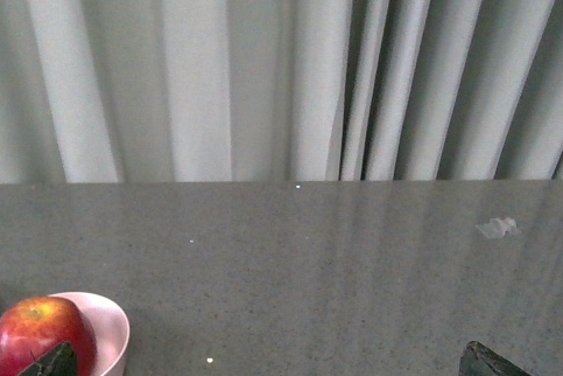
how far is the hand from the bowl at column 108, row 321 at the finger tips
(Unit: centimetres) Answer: Roughly 34.2 cm.
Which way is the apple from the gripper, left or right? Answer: Left.
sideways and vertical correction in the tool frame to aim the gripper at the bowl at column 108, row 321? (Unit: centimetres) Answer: 11.8 cm left, 19.6 cm down.
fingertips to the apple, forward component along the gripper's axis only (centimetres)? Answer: Roughly 20.0 cm.
